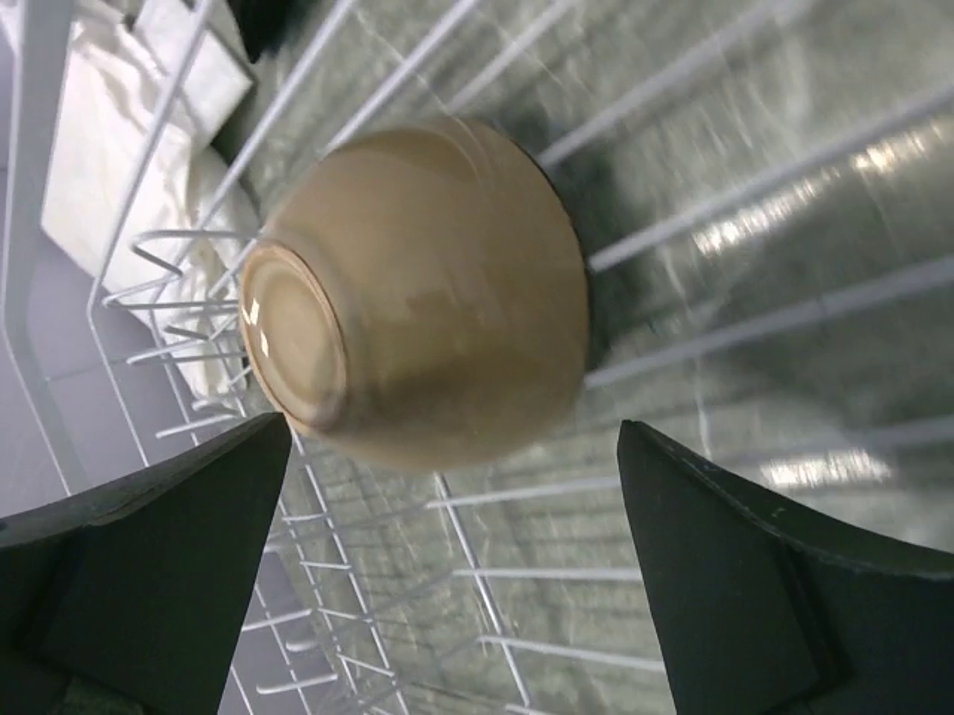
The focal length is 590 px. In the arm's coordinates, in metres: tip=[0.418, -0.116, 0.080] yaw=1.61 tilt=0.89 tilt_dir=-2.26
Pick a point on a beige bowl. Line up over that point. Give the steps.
Beige bowl: pixel (415, 282)
Spot straight below the gripper: (456, 428)
Error right in the image ≈ -0.006 m
Error up in the image ≈ 0.038 m
Image right, in the arm's axes = (cos(yaw), sin(yaw)) = (cos(1.61), sin(1.61)) = (-0.039, 0.999)
Image up, in the arm's axes = (-sin(yaw), cos(yaw)) = (-0.999, -0.039)
Move = error right · image right + error up · image up = -0.006 · (-0.039, 0.999) + 0.038 · (-0.999, -0.039) = (-0.038, -0.007) m
Goal = tip + move = (0.418, -0.116) + (-0.038, -0.007) = (0.380, -0.123) m
Length of the move = √((-0.038)² + (-0.007)²) = 0.039 m
Lined up before moving (within 0.02 m)? 0.039 ≥ 0.02, so no
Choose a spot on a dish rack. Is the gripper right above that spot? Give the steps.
Dish rack: pixel (352, 618)
Spot straight below the gripper: (456, 428)
Error right in the image ≈ -0.169 m
Error up in the image ≈ -0.223 m
Image right, in the arm's axes = (cos(yaw), sin(yaw)) = (cos(1.61), sin(1.61)) = (-0.039, 0.999)
Image up, in the arm's axes = (-sin(yaw), cos(yaw)) = (-0.999, -0.039)
Move = error right · image right + error up · image up = -0.169 · (-0.039, 0.999) + (-0.223) · (-0.999, -0.039) = (0.229, -0.160) m
Goal = tip + move = (0.418, -0.116) + (0.229, -0.160) = (0.647, -0.276) m
Length of the move = √(0.229² + (-0.160)²) = 0.279 m
Lined up (within 0.02 m)? 0.279 ≥ 0.02, so no
